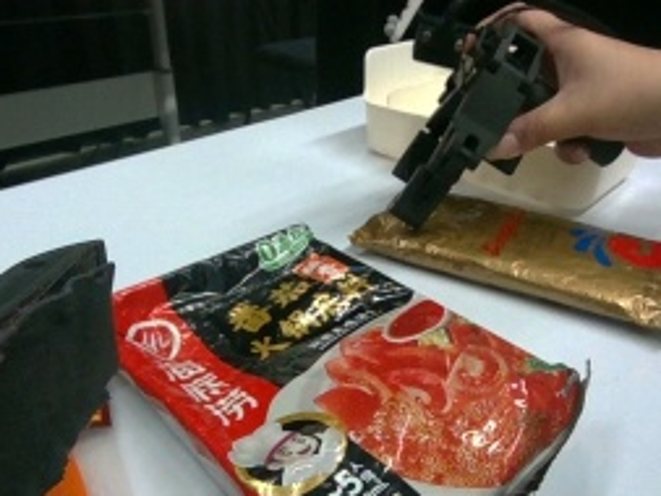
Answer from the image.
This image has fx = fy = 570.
the gold packet @ (529, 251) camera depth: 342 mm
the gold packet @ (529, 251) to the spot at (181, 71) straight line: 2300 mm
the spot at (508, 285) farther than the spot at (84, 304) by: 255 mm
camera-to-spot at (121, 45) distance: 2009 mm
sensor-to-spot at (181, 71) distance: 2387 mm
viewer distance to the spot at (95, 124): 1796 mm
the spot at (322, 390) depth: 221 mm
